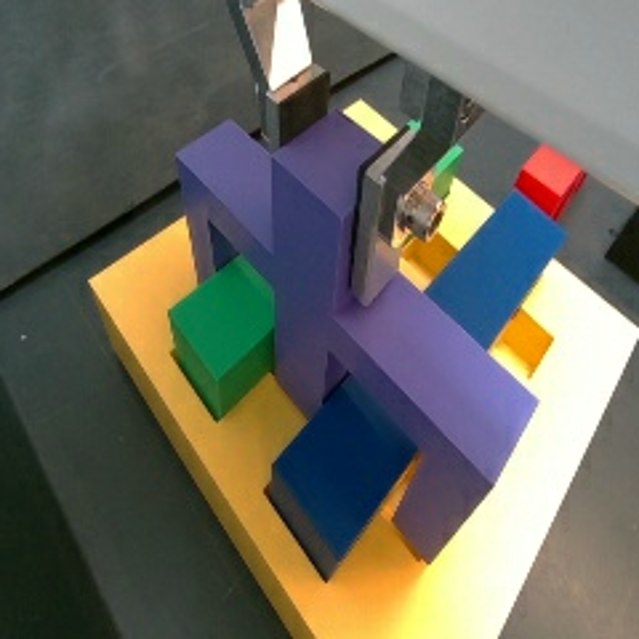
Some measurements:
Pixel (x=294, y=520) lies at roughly 168 millimeters from the camera.
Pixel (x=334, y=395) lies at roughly 178 millimeters from the camera.
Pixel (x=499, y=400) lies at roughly 134 millimeters from the camera.
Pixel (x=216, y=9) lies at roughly 351 millimeters from the camera.
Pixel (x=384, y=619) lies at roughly 166 millimeters from the camera.
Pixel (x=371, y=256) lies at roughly 127 millimeters from the camera.
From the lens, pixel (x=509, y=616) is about 222 millimeters away.
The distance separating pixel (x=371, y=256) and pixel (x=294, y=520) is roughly 90 millimeters.
